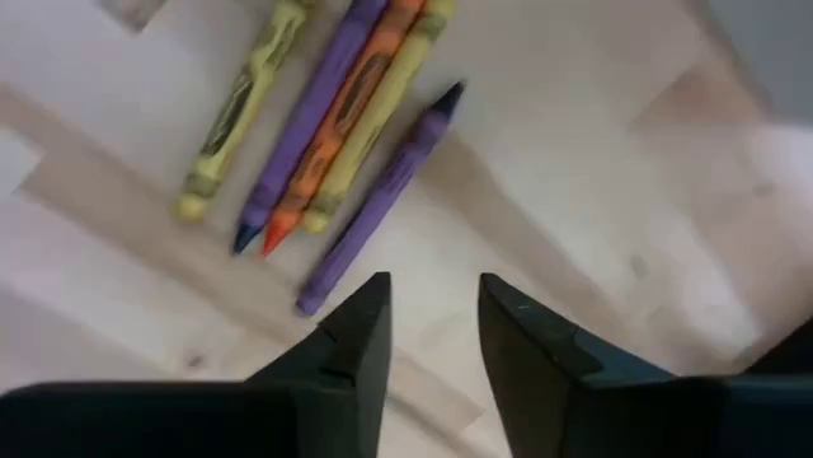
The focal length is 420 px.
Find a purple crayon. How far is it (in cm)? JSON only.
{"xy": [430, 127], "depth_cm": 12.9}
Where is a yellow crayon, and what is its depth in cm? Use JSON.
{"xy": [255, 80], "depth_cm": 11.5}
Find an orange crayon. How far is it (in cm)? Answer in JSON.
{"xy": [292, 211], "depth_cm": 12.7}
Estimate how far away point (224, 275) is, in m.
0.139
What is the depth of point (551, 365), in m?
0.066
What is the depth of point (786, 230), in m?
0.176
